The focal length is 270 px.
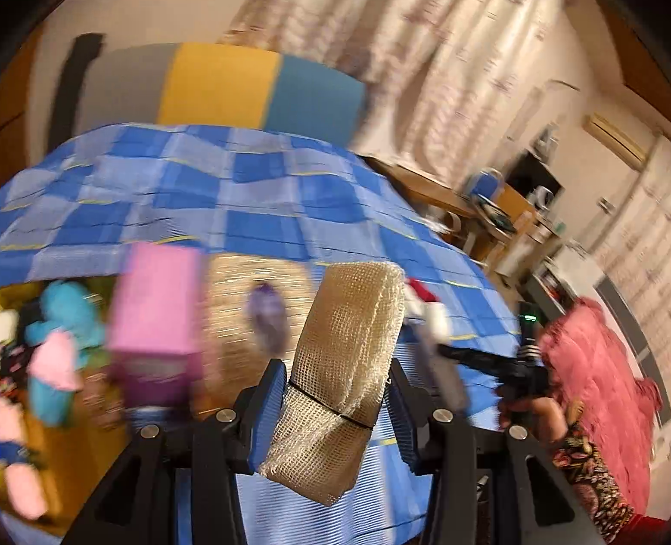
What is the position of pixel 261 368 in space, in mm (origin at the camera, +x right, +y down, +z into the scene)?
(-54, 69, 179)

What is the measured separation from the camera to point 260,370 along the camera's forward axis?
17.7cm

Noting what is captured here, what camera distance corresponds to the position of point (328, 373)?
0.340 feet

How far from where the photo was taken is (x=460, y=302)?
1.860 ft

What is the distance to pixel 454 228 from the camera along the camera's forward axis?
1.254 metres

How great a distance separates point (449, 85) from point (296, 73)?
2.656ft

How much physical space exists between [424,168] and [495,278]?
4.693 feet

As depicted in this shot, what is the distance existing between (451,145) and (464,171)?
202 millimetres

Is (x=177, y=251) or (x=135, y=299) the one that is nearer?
(x=135, y=299)

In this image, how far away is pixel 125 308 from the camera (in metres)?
0.135

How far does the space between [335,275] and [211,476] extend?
0.098 metres

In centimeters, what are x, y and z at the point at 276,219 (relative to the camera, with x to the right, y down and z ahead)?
(-11.9, -11.0, 52.5)

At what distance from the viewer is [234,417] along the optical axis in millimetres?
68

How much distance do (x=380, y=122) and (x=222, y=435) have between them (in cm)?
136.1

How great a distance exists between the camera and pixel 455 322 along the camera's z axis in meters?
0.504

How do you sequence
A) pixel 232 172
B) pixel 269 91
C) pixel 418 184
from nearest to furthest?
pixel 232 172 < pixel 269 91 < pixel 418 184

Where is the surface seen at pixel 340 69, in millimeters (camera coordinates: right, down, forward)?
(23, -917, 933)

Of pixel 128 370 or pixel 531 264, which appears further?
pixel 531 264

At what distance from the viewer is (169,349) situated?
0.136m

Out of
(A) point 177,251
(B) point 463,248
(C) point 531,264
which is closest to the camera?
(A) point 177,251

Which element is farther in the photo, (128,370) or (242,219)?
(242,219)

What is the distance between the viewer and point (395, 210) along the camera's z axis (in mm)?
818

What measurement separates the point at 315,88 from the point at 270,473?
109.0 cm
